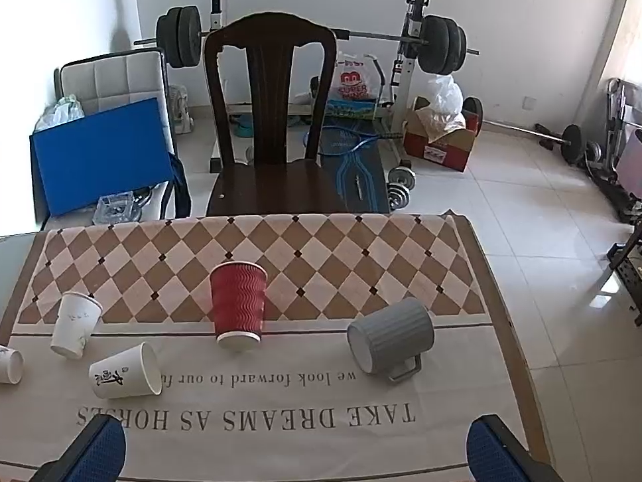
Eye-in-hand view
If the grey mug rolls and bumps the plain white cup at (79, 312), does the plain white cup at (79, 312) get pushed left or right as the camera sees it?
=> Left
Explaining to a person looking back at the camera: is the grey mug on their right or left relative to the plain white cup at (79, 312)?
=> Left
